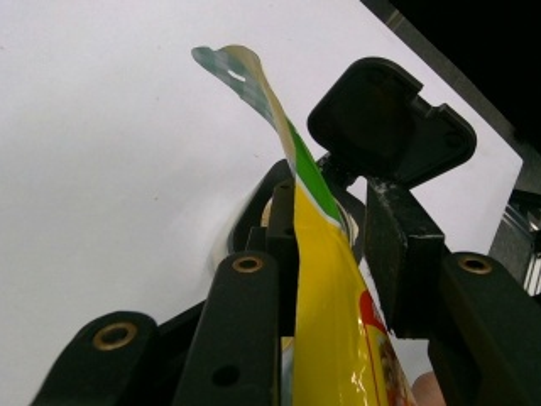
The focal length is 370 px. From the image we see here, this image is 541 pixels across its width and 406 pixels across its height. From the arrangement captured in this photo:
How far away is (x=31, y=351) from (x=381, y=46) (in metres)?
0.399

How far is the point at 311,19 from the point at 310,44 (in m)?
0.032

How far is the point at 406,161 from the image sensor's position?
0.630 ft

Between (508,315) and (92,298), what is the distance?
9.38 inches

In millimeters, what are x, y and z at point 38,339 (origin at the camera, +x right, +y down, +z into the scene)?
(-135, 80, 224)

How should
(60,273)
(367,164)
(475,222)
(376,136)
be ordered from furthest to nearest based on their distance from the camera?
(475,222) > (60,273) > (367,164) > (376,136)

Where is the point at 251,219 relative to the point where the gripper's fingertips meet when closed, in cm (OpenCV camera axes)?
(-3.0, 0.2, 9.0)

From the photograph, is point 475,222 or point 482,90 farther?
point 482,90

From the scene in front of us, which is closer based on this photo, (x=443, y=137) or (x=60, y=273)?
(x=443, y=137)

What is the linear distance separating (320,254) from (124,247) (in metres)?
0.201

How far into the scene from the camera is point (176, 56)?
0.304 meters

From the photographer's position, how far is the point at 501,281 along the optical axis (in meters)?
0.066

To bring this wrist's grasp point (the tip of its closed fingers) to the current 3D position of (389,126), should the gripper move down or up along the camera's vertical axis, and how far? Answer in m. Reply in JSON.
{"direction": "up", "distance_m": 0.045}

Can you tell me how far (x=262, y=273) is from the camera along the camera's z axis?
7.2 cm

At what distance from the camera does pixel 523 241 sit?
1.290m

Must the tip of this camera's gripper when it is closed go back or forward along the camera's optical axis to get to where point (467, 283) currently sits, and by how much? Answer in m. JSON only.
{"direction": "back", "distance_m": 0.045}

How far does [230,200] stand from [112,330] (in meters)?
0.223

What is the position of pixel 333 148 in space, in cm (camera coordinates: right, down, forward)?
(3.7, -3.2, 20.9)

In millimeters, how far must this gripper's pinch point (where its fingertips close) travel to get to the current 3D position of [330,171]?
117

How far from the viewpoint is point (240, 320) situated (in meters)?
0.060

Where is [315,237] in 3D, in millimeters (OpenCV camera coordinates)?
(11, 8, 88)

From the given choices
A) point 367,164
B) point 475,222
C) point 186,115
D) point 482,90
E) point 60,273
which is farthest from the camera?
point 482,90

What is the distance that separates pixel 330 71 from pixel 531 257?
1342 mm

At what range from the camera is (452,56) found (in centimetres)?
103.5

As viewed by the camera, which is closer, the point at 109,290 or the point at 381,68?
the point at 381,68

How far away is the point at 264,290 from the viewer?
0.222 feet

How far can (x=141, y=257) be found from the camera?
253mm
